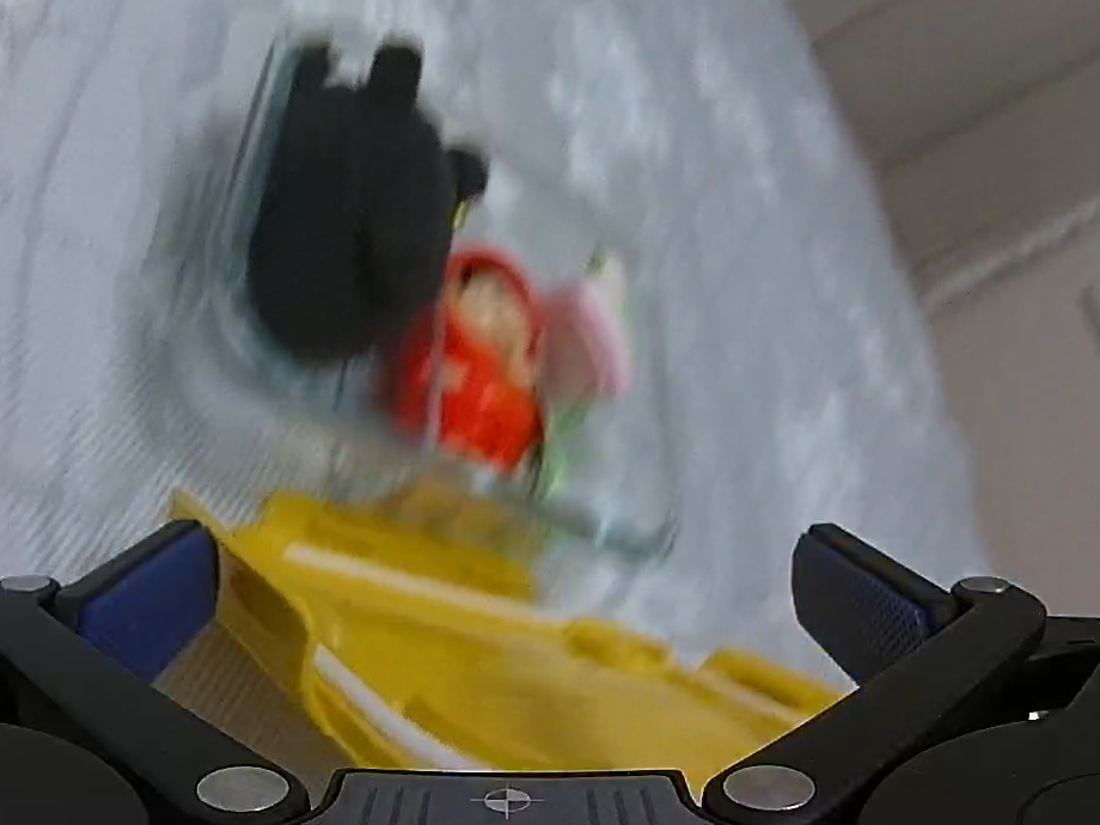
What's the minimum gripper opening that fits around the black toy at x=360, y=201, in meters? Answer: 0.054 meters
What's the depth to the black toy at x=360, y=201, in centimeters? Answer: 22.4 centimeters
